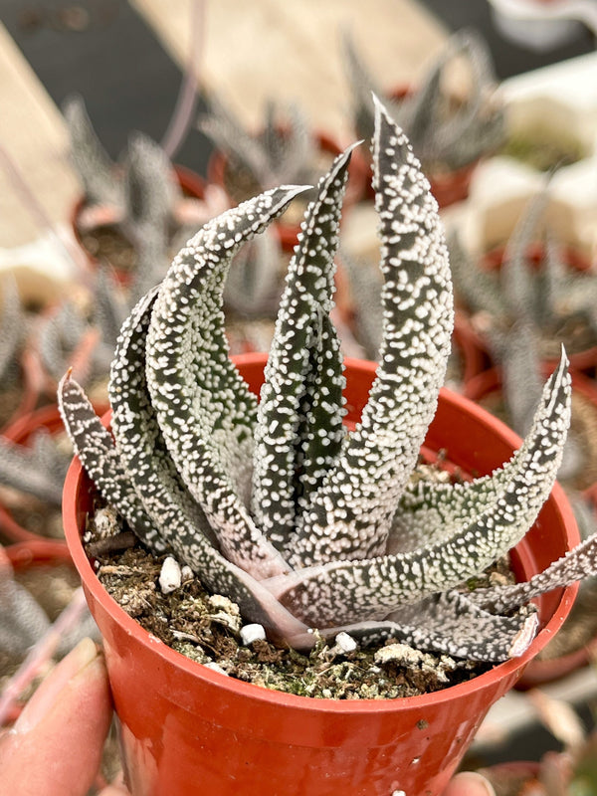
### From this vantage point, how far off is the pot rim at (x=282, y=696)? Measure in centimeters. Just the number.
24.6

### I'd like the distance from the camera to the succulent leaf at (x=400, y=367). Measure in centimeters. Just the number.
24.0

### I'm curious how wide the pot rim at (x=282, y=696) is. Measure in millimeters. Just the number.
91

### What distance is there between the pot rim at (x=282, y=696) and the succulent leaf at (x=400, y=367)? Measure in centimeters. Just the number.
6.4

